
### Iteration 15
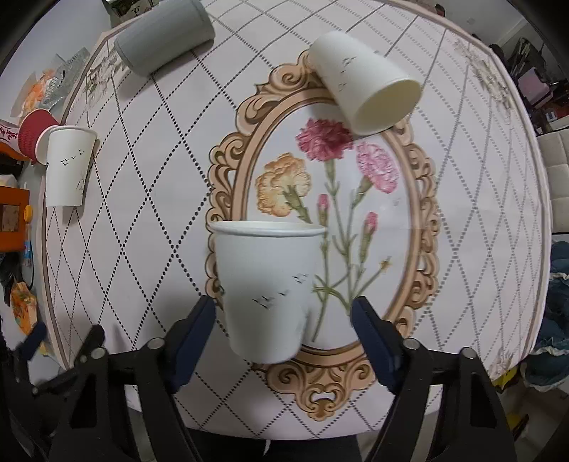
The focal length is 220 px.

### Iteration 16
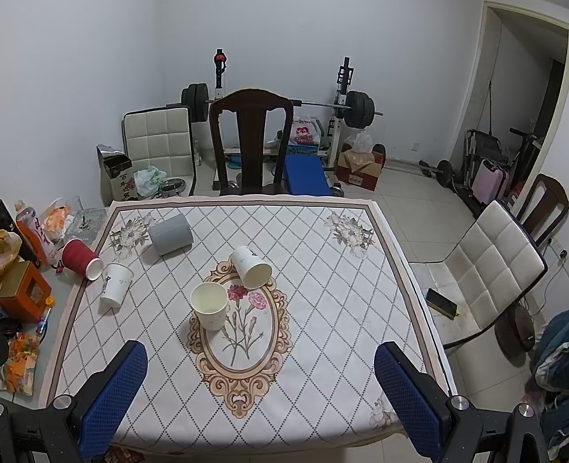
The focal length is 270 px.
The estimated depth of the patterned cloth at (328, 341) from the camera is 542 mm.
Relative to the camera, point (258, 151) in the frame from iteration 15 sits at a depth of 177 mm.
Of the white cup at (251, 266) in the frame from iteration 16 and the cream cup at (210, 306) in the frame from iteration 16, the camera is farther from the white cup.
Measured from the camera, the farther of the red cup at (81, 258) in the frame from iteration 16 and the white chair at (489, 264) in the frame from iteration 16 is the white chair.
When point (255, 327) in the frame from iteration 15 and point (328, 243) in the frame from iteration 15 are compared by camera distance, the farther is point (328, 243) in the frame from iteration 15.
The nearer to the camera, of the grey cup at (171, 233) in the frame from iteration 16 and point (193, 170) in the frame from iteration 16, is the grey cup at (171, 233) in the frame from iteration 16.
